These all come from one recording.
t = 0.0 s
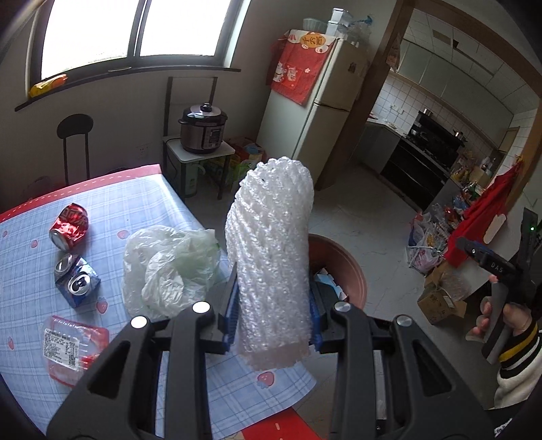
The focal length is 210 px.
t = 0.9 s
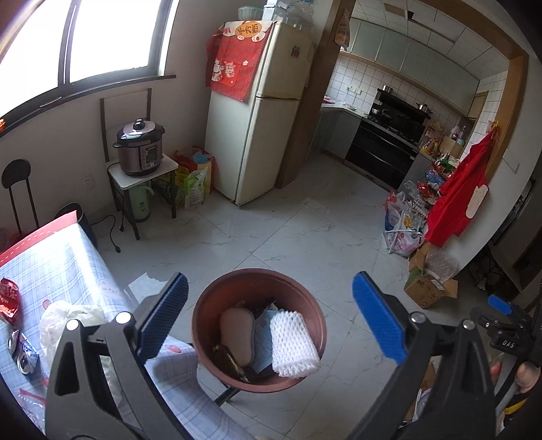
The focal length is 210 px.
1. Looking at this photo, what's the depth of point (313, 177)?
2344 mm
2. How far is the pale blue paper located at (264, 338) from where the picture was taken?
433 mm
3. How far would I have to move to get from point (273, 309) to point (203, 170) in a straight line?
1227 mm
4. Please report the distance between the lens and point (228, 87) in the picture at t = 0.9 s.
1150 mm
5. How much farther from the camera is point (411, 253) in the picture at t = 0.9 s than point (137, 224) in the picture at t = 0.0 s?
1244 mm
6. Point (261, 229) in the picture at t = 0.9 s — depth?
1521 mm
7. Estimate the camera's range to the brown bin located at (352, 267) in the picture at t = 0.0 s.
518 mm
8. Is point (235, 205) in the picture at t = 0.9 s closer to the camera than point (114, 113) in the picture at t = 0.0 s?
nope
